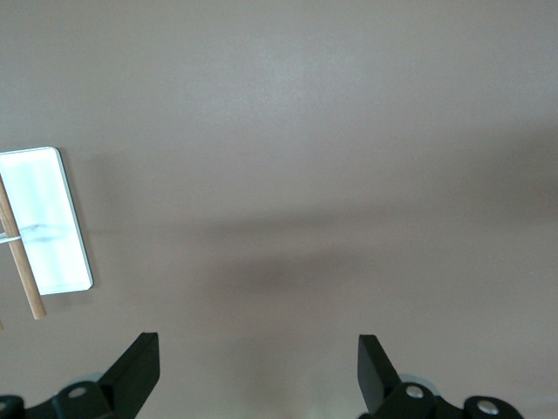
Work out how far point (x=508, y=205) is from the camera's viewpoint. Point (x=508, y=205) sits about 536 millimeters away.
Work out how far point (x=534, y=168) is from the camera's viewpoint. Point (x=534, y=168) sits about 523 millimeters away.
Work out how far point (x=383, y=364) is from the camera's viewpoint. Point (x=383, y=364) sits about 122 millimeters away.
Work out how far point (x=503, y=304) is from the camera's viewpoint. Point (x=503, y=304) sits about 574 millimeters away.
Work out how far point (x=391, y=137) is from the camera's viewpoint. Point (x=391, y=137) sits about 515 millimeters away.
